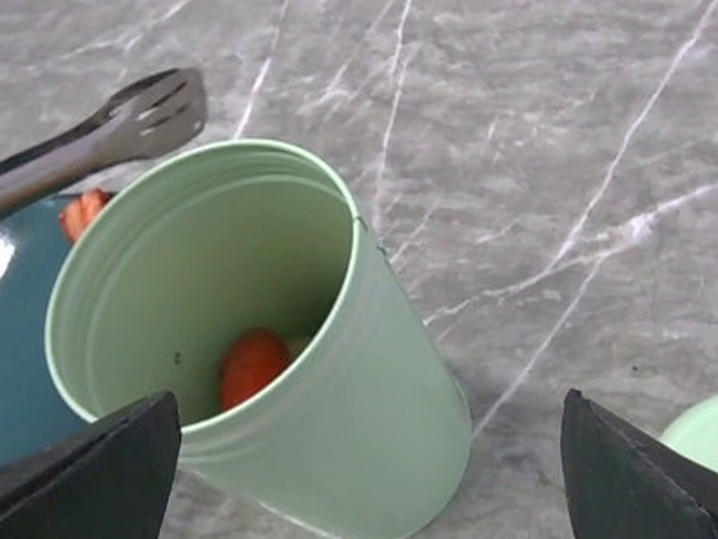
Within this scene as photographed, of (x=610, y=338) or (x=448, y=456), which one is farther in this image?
(x=610, y=338)

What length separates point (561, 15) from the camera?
1.453 ft

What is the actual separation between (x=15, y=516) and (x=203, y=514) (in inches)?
11.00

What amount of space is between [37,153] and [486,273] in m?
0.232

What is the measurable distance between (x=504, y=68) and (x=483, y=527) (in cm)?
27.1

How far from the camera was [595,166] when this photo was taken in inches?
14.82

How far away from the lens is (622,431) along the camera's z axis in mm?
114

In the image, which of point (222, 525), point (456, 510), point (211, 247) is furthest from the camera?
point (222, 525)

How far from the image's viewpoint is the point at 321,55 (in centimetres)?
50.0

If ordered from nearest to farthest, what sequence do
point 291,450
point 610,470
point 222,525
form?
point 610,470, point 291,450, point 222,525

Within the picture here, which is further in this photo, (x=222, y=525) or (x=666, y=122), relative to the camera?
(x=666, y=122)

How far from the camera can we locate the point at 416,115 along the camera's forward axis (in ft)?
1.445

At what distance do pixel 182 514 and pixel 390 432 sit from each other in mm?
161

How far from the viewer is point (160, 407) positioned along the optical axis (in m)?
0.138

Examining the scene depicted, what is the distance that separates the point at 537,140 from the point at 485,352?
0.131 m

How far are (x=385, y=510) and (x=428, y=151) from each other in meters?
0.221

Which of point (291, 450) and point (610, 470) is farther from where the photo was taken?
point (291, 450)

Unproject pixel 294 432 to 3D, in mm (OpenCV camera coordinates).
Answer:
(-19, 48, 207)

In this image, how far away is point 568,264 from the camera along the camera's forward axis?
35.2 cm

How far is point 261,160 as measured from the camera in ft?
0.813

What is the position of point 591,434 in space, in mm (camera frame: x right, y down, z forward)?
(41, 29, 121)

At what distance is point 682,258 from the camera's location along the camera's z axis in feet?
1.090

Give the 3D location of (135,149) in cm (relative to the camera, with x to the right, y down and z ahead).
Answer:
(-10.7, -5.7, 35.2)
